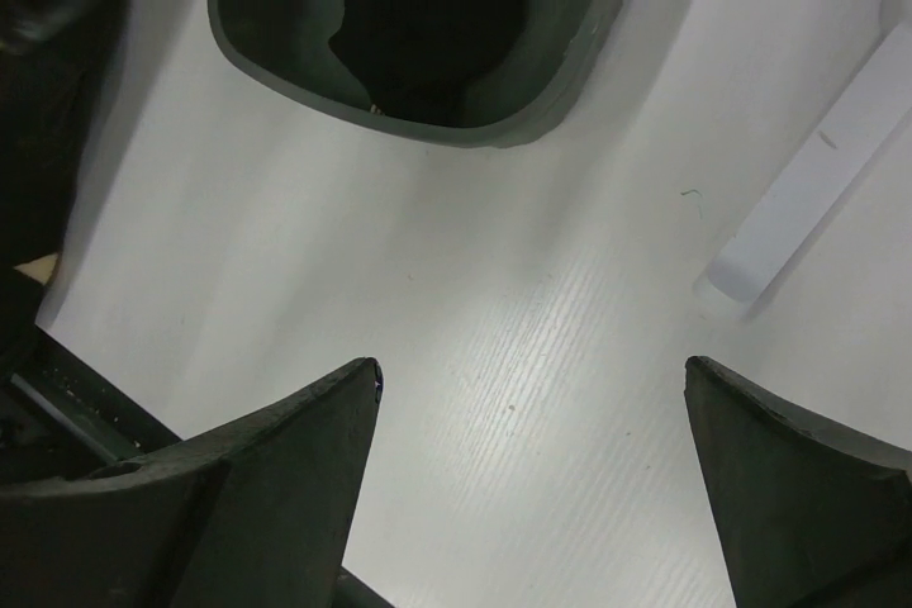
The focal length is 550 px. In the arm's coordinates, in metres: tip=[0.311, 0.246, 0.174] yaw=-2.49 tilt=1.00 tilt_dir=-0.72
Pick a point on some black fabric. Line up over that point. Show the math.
Black fabric: pixel (416, 47)
Where the gripper would land: (620, 360)
Offset right in the picture ≈ -0.117 m
Offset up in the picture ≈ 0.188 m
Picture right, in the arm's axes = (cos(yaw), sin(yaw)) = (cos(-2.49), sin(-2.49)) = (-0.795, -0.606)
Picture up, in the arm's axes = (-sin(yaw), cos(yaw)) = (0.606, -0.795)
Move = offset right × picture right + offset up × picture up = -0.117 × (-0.795, -0.606) + 0.188 × (0.606, -0.795) = (0.207, -0.079) m
New position = tip + move = (0.311, 0.246) + (0.207, -0.079) = (0.518, 0.167) m
Distance to move = √(0.207² + (-0.079)²) = 0.222 m
Lined up before the move (within 0.02 m)? 0.222 ≥ 0.02, so no
